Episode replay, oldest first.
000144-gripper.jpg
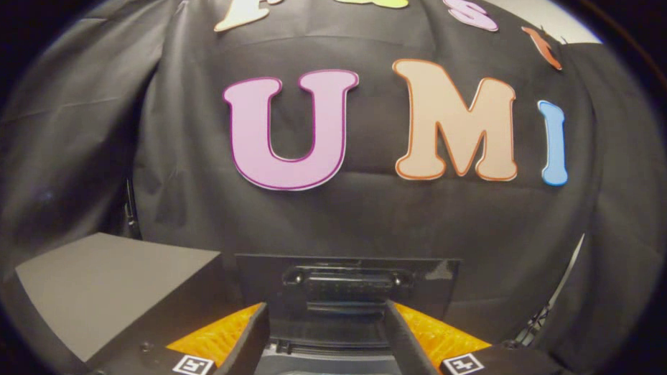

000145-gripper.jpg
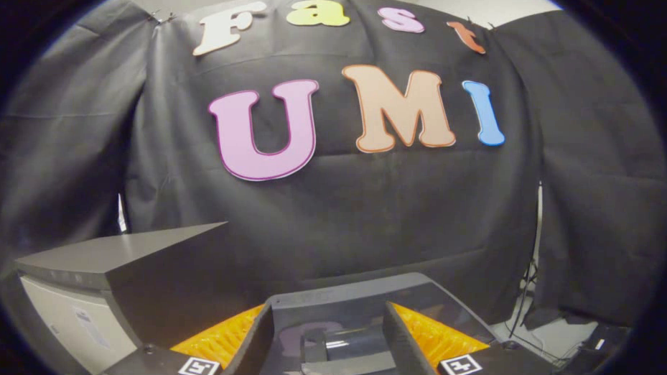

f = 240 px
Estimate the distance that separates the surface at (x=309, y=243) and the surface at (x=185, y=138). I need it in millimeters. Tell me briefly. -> Roughly 457 mm.
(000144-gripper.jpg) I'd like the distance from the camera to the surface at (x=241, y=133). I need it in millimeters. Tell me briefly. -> Close to 490 mm.
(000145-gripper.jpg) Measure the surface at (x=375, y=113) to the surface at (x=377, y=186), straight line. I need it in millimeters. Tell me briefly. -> Looks like 218 mm.
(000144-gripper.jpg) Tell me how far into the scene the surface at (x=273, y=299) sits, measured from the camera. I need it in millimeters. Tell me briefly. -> 330 mm or so.
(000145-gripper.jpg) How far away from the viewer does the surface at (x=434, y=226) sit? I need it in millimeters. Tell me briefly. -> 577 mm or so.
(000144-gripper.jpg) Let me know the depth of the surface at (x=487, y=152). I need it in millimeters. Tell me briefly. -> I'd estimate 450 mm.
